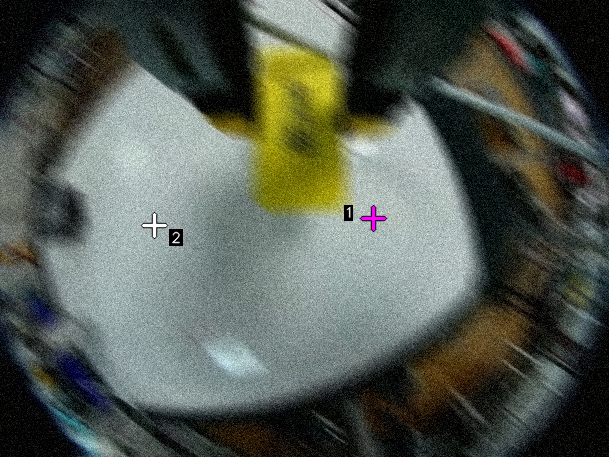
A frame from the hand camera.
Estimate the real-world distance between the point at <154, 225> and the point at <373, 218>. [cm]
24.3 cm
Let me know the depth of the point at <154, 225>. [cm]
18.8 cm
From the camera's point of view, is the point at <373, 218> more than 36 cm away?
No
